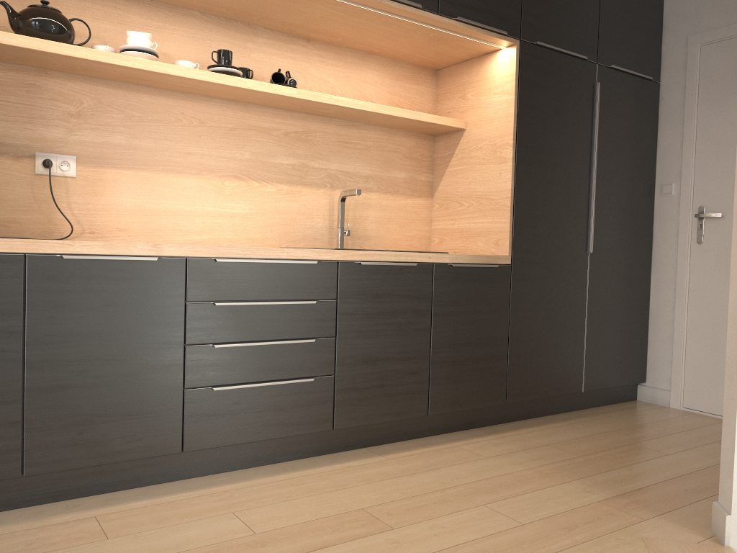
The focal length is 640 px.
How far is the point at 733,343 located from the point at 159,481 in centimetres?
194

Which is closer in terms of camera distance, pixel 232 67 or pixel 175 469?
pixel 175 469

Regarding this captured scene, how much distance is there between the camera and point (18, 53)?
2.28 meters

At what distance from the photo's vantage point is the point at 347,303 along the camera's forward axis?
8.57 ft

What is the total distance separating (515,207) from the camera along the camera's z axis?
124 inches

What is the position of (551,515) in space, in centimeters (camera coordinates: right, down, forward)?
(60, 78, 209)

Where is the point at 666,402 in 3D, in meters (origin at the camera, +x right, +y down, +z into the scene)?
(1.74, 0.73, 3.73)

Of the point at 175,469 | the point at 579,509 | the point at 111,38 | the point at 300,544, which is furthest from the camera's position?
the point at 111,38

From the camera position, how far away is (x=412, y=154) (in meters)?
3.51

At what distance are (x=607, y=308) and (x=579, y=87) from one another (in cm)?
122

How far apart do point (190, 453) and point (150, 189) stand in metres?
1.13

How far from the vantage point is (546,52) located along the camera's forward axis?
3.21 meters

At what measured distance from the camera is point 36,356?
6.48ft

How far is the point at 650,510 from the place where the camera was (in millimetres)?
2157

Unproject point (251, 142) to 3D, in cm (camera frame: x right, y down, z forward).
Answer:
(-55, -62, 298)

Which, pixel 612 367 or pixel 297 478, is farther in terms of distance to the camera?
pixel 612 367

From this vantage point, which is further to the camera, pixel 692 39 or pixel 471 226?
pixel 692 39

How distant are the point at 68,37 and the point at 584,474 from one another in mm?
2551

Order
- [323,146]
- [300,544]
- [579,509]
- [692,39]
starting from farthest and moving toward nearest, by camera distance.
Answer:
[692,39], [323,146], [579,509], [300,544]

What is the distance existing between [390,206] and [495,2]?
44.0 inches

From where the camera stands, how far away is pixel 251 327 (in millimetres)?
2377

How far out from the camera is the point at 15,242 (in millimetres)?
1931

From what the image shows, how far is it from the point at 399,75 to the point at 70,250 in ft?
6.76
